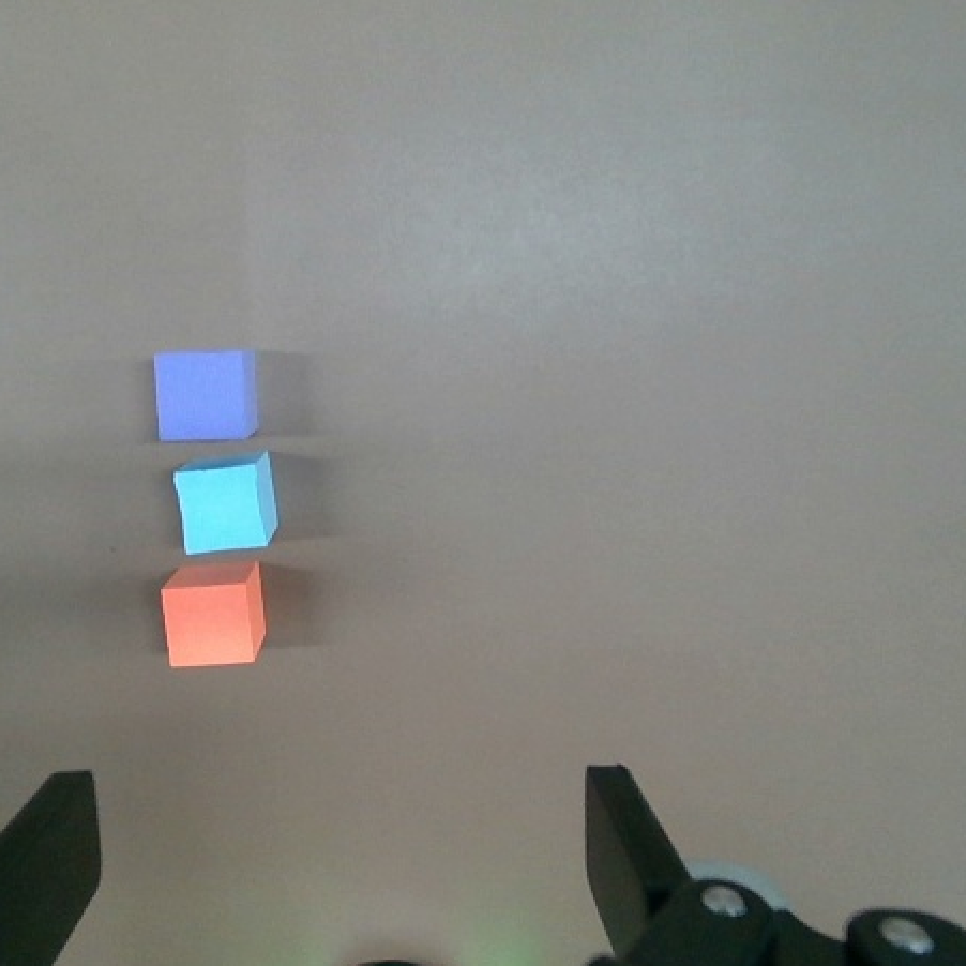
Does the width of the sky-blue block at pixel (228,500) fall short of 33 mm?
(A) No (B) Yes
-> A
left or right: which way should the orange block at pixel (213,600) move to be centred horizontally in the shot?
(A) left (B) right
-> B
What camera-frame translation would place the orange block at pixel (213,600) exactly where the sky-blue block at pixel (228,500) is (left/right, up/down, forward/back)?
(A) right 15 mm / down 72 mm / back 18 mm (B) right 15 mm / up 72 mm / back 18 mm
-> B
